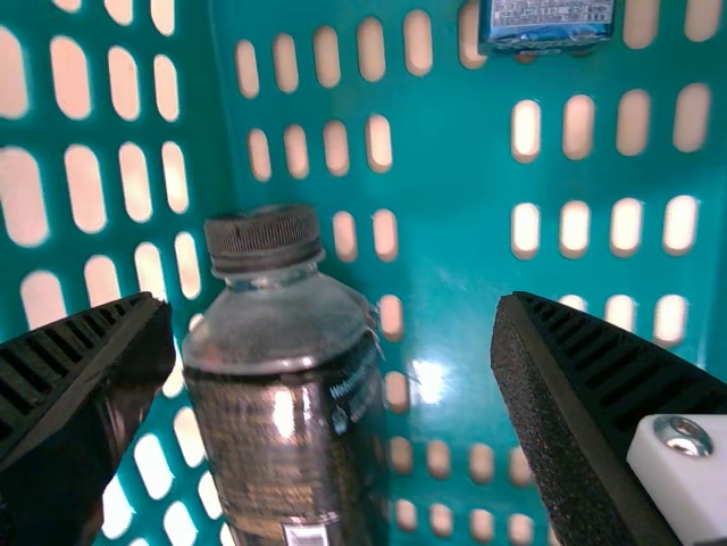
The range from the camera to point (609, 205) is 16.4 centimeters.
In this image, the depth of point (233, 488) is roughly 15.8 centimeters.
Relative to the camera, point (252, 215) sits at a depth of 14.7 centimeters.
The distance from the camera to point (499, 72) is 16.1 centimeters.
